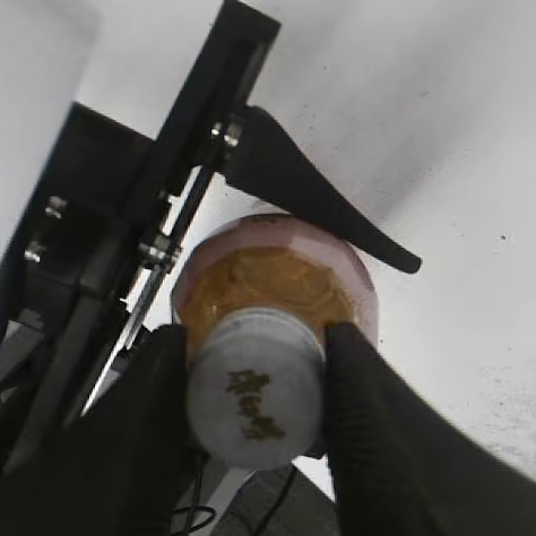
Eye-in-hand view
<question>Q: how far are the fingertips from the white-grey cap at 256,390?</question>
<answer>14 mm</answer>
